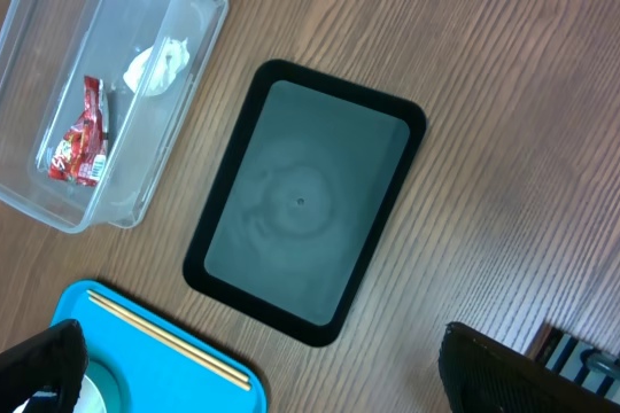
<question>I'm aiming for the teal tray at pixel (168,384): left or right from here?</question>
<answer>Left.</answer>
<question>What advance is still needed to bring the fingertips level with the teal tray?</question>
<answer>0.260 m.</answer>
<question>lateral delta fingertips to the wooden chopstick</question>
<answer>0.110 m to the left.</answer>
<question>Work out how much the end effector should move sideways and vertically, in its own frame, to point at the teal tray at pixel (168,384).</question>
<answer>0.119 m to the left, 0.331 m down.</answer>
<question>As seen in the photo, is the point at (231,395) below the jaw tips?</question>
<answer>Yes.</answer>
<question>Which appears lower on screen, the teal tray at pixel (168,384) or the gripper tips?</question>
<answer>The teal tray at pixel (168,384).</answer>
